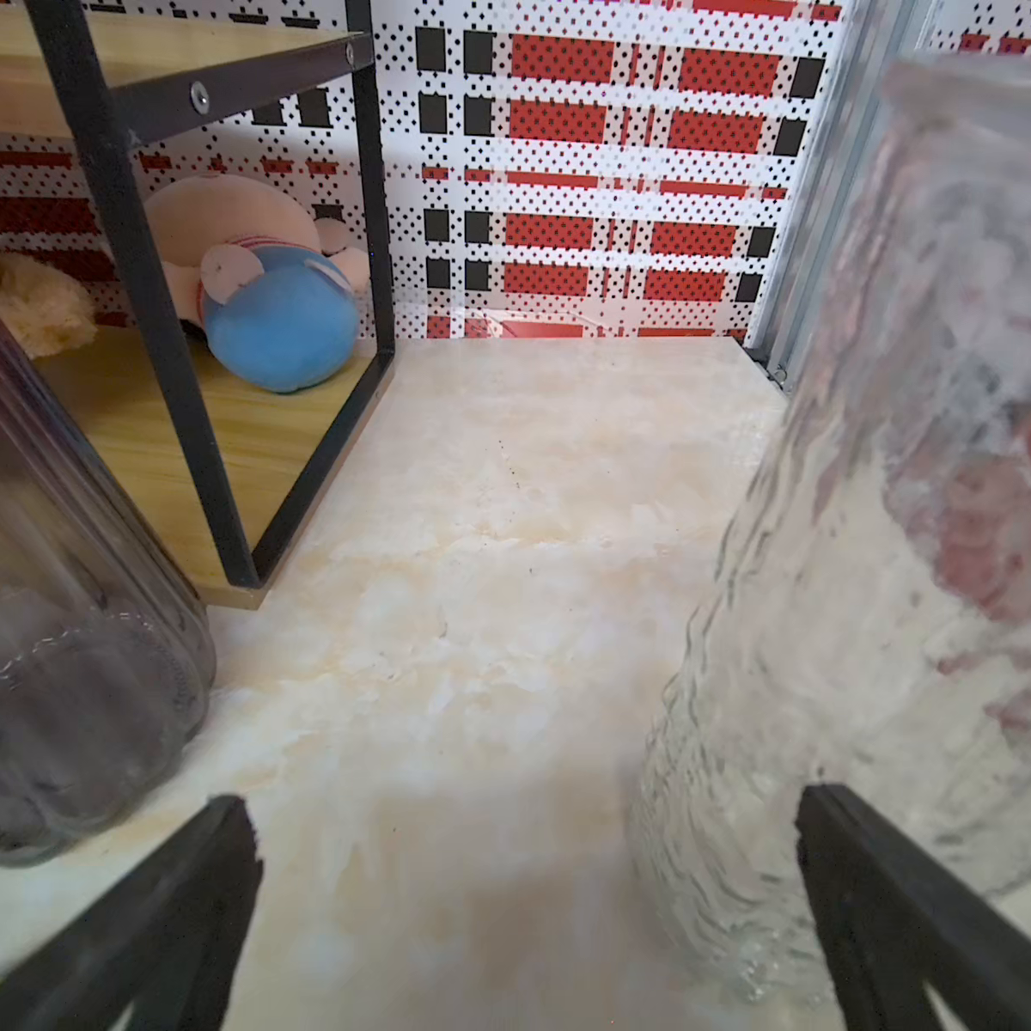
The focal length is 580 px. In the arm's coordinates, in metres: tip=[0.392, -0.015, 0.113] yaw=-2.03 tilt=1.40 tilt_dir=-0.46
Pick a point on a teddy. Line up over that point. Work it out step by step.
Teddy: pixel (269, 270)
Where the gripper would land: (510, 1028)
Error right in the picture ~ -0.141 m
Error up in the picture ~ 0.272 m
Picture right, in the arm's axes = (cos(yaw), sin(yaw)) = (cos(-2.03), sin(-2.03)) = (-0.443, -0.896)
Picture up, in the arm's axes = (-sin(yaw), cos(yaw)) = (0.896, -0.443)
Move = error right * picture right + error up * picture up = -0.141 * (-0.443, -0.896) + 0.272 * (0.896, -0.443) = (0.306, 0.006) m
New position = tip + move = (0.392, -0.015) + (0.306, 0.006) = (0.698, -0.009) m
Distance to move = sqrt(0.306**2 + 0.006**2) = 0.306 m
Lined up before the move (within 0.02 m)? 0.306 >= 0.02, so no
